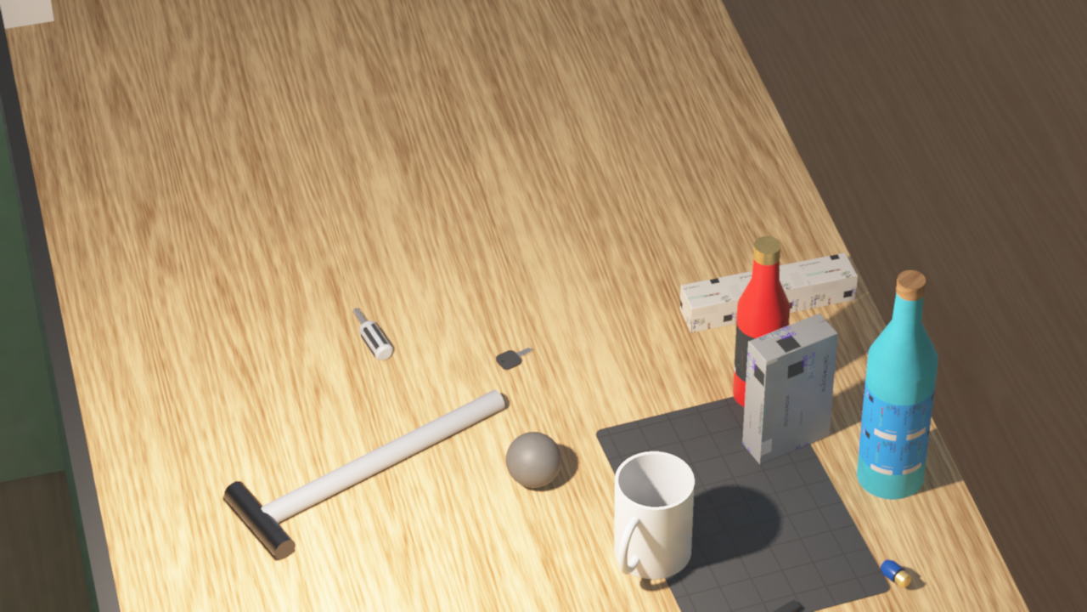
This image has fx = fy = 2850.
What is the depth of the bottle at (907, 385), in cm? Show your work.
Real span ≈ 7.5 cm
Edge pixels: (865, 381), (934, 388)
Span in the image = √((934 - 865)² + (388 - 381)²) = 69 px
Distance = focal length × real span / span in the image = 2850 × 7.5 / 69 = 309.8 cm
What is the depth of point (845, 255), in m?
3.440
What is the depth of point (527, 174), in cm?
361.6
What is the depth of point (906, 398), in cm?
309.3
